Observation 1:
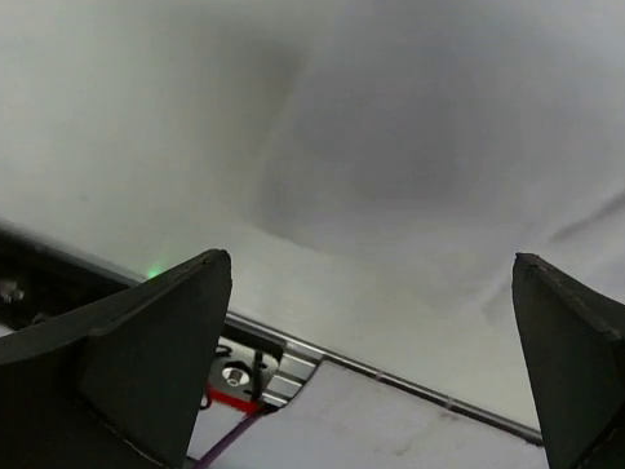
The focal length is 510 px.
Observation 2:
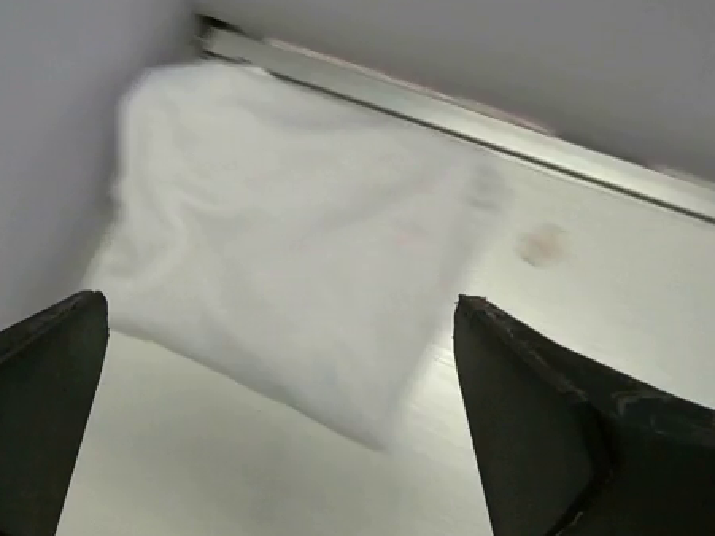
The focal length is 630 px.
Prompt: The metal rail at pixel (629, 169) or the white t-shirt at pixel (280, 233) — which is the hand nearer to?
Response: white t-shirt

